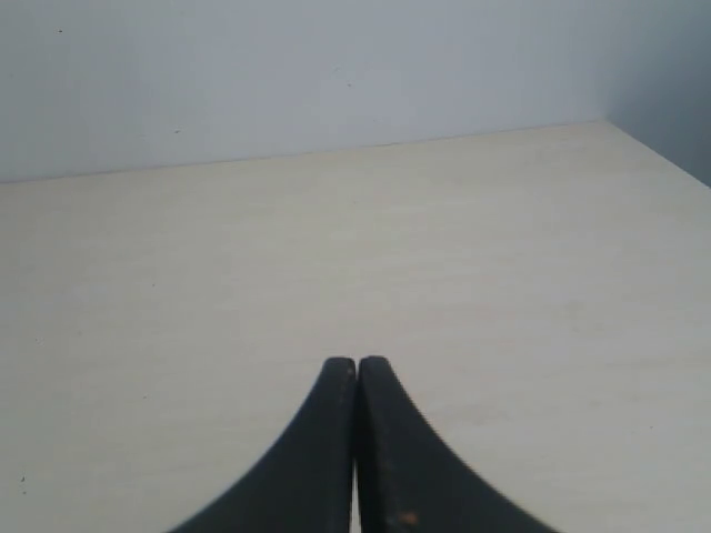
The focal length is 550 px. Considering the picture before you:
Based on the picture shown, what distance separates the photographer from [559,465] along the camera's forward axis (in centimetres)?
29.4

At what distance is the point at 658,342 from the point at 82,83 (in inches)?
22.87

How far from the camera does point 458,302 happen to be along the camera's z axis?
0.411 metres

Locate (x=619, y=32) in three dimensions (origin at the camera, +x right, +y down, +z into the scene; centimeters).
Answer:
(29.5, -23.7, 61.4)

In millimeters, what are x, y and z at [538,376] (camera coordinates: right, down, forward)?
(116, 82, 346)

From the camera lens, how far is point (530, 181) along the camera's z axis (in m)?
0.563

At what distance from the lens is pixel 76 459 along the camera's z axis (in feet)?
1.041

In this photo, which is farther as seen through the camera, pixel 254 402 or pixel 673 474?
pixel 254 402

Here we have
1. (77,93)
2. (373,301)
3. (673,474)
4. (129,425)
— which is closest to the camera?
(673,474)

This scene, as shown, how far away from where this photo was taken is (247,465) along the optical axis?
0.307m

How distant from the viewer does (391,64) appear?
23.82 inches

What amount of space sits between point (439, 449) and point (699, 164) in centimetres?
81.7

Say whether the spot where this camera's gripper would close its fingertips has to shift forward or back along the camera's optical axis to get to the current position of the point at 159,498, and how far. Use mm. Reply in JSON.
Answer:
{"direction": "forward", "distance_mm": 174}

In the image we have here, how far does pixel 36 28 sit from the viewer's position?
21.30 inches

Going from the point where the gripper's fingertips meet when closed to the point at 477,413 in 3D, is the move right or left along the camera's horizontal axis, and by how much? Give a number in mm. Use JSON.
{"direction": "right", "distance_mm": 71}

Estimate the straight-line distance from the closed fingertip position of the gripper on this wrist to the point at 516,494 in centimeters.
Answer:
20.5

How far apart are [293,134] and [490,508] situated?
0.606 metres

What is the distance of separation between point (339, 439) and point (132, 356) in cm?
34.1

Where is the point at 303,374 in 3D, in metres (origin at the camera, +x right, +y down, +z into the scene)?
(-0.033, 0.085, 0.360)

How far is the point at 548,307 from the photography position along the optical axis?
1.313 feet

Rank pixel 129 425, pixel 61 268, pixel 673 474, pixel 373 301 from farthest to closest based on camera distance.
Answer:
1. pixel 61 268
2. pixel 373 301
3. pixel 129 425
4. pixel 673 474

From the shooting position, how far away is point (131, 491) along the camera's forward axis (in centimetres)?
29.9

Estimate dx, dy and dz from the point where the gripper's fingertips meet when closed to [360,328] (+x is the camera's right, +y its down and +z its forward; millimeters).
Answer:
(3, 26, 274)

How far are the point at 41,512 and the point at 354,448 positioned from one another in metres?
0.270

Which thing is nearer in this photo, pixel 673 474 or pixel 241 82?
pixel 673 474

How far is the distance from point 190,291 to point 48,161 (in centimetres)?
31.6
